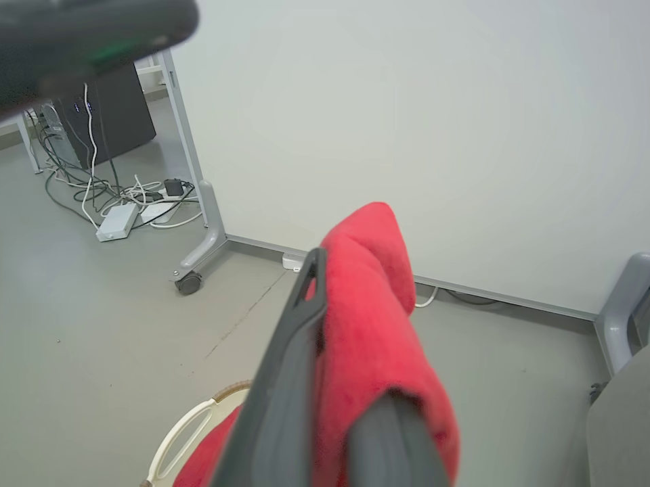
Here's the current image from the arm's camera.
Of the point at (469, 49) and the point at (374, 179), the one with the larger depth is the point at (374, 179).
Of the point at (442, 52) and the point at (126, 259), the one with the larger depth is the point at (126, 259).
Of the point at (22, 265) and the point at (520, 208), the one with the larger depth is the point at (22, 265).
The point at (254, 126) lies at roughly 720 mm from the camera.
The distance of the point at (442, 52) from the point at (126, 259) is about 1008 mm.
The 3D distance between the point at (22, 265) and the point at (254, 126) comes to 913 mm.
